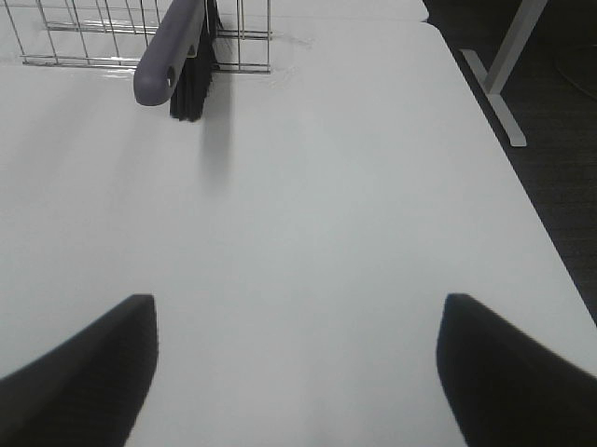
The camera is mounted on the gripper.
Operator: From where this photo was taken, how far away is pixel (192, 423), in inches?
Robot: 12.5
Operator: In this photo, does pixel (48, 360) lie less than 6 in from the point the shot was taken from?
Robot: yes
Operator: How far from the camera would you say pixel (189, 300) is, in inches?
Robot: 14.8
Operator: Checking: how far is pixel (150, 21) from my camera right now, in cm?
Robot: 64.0
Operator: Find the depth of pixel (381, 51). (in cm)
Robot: 64.9
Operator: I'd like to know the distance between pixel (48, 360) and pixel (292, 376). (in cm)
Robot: 28.1
